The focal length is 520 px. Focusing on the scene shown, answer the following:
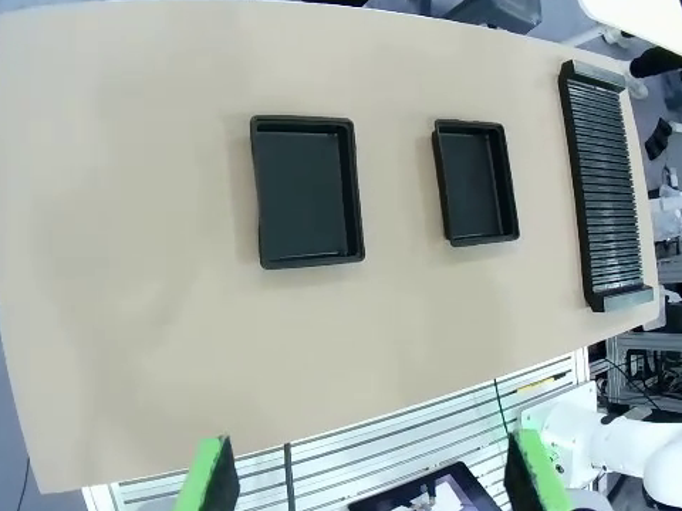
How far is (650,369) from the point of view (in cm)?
201.8

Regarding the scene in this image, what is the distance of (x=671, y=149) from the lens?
2.659 metres

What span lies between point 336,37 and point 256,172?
247mm

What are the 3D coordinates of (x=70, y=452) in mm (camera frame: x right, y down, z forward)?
(-321, 224, 512)

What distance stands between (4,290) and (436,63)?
2.264 ft

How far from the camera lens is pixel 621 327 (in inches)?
36.62

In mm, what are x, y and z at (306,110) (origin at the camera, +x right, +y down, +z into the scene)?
(-48, -196, 671)

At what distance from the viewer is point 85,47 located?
0.549m

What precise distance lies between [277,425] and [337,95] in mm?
450

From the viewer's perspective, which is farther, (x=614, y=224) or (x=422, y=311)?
(x=614, y=224)

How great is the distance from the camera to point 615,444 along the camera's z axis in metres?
0.829

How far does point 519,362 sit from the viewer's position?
80.0 cm

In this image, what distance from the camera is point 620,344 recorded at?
6.525 feet

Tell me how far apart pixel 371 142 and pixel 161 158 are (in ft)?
0.950

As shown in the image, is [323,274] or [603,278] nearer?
[323,274]

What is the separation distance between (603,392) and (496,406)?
1431mm

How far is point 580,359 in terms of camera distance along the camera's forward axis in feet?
3.473

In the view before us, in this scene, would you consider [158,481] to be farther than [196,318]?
Yes

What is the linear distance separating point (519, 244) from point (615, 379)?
1.632 m

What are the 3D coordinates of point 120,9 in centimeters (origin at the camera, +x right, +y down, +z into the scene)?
(-28.7, -32.0, 56.8)

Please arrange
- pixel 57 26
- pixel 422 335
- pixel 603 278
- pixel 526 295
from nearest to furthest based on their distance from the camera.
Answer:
pixel 57 26 < pixel 422 335 < pixel 526 295 < pixel 603 278

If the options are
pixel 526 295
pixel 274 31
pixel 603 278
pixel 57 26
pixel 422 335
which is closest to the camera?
pixel 57 26

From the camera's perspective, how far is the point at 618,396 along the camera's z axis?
79.39 inches
